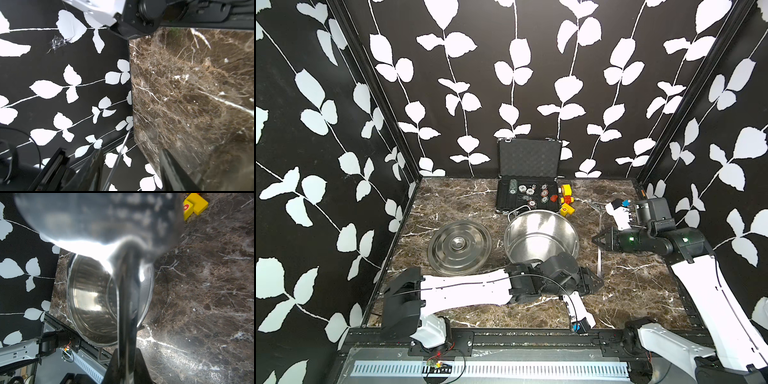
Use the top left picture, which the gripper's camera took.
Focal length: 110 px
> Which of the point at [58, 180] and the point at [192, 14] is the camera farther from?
The point at [192, 14]
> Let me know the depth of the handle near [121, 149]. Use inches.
~30 inches
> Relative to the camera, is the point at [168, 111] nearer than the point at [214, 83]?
No
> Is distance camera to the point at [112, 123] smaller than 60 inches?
Yes
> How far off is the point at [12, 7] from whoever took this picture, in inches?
~13 inches
